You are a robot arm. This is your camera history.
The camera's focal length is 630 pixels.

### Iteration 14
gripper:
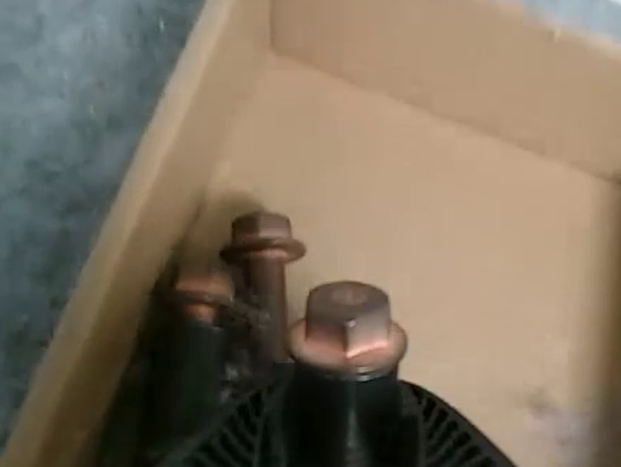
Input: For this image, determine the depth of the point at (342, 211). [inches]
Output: 7.0 inches
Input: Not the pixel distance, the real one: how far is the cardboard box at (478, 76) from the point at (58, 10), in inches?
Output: 4.6 inches

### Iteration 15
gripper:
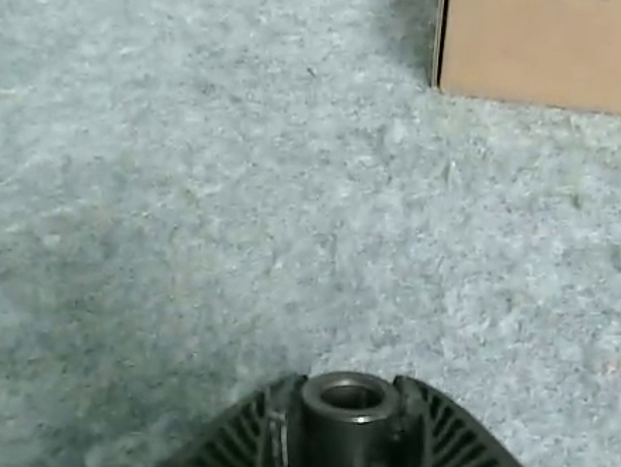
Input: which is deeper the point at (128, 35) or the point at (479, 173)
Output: the point at (128, 35)
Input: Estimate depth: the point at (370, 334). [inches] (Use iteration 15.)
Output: 7.5 inches
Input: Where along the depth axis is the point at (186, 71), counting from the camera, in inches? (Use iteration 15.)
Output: 10.3 inches
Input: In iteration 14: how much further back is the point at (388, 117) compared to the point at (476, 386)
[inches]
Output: 1.1 inches
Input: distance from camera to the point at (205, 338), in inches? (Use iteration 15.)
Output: 7.6 inches
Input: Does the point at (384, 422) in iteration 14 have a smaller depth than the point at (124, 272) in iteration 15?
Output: yes
